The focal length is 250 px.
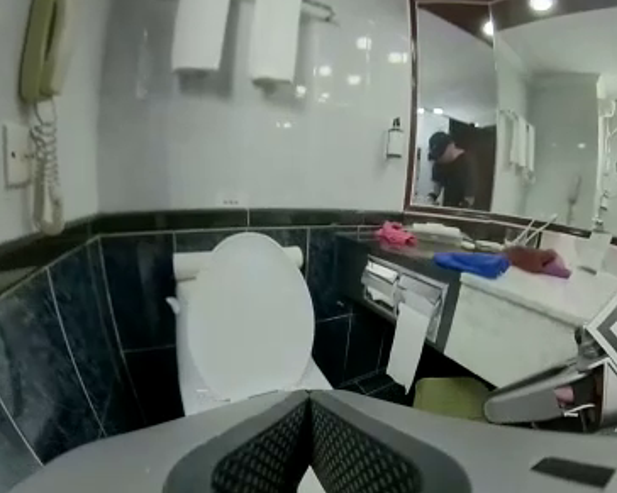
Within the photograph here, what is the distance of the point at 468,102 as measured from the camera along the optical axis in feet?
3.14

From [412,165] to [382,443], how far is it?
1184mm

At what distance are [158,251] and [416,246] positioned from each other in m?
0.83

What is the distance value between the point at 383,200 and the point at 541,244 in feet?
2.16

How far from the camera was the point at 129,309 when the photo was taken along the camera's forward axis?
0.71 meters

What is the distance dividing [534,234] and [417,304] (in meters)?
0.62

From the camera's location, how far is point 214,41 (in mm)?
586

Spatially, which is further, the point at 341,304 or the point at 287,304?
the point at 341,304

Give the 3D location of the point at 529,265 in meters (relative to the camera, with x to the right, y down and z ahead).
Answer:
(0.599, 0.042, 0.568)

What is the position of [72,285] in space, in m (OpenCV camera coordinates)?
(-0.509, 0.076, 0.433)

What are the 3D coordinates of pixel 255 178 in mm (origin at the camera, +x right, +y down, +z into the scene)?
(-173, -222, 816)

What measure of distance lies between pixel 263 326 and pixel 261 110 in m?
0.66

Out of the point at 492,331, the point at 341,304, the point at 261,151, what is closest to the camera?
the point at 492,331

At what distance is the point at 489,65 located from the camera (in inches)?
34.87

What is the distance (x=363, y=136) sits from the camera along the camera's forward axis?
958mm

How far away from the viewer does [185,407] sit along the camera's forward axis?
583mm

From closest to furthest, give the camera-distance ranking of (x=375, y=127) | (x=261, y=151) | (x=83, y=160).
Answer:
(x=83, y=160), (x=261, y=151), (x=375, y=127)

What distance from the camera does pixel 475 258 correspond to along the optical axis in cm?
54.1

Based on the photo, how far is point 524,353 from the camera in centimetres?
39.7

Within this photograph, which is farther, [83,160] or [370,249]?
[370,249]

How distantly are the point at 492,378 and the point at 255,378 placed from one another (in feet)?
1.95

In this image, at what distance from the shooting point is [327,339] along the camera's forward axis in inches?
43.03
